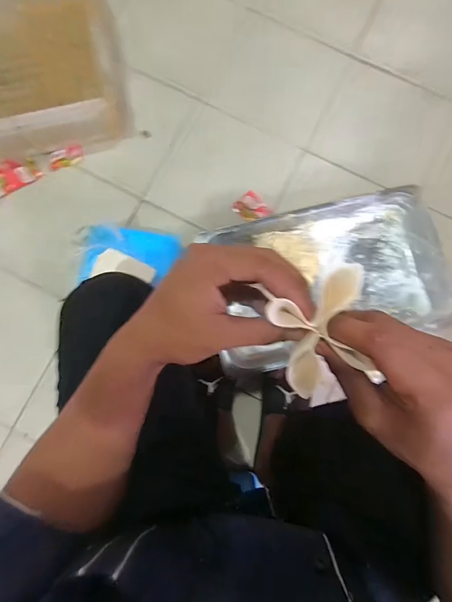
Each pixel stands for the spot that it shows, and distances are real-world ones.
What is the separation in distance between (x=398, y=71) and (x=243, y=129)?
17.13 inches

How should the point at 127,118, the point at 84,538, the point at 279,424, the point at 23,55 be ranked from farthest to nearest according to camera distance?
1. the point at 23,55
2. the point at 127,118
3. the point at 279,424
4. the point at 84,538

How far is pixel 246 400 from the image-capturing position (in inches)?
29.15

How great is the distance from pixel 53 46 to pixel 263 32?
0.622m

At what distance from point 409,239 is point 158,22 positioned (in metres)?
0.857

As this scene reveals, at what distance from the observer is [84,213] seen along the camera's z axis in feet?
2.836

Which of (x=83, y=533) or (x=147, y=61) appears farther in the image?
(x=147, y=61)

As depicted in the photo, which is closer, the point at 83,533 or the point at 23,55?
the point at 83,533

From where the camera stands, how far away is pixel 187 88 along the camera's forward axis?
2.871 feet

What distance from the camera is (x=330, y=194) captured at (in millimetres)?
813

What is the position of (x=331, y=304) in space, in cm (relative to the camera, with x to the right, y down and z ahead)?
(6.7, 0.2, 20.7)

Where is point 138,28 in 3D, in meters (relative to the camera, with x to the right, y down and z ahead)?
(-0.226, -0.704, 0.835)

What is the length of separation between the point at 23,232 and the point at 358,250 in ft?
2.757

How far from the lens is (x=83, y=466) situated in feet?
0.894

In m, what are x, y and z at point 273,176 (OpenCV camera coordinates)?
(0.117, -0.310, 0.802)

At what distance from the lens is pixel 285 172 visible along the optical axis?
31.33 inches

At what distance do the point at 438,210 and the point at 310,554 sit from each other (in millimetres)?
871

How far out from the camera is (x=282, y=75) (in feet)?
2.914

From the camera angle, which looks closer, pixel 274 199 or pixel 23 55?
pixel 274 199

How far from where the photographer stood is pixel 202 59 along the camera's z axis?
0.881 metres

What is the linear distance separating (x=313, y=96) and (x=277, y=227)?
42.7 centimetres

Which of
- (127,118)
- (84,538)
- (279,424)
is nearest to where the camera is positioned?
(84,538)

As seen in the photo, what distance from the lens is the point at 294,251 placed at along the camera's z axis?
73.5 cm
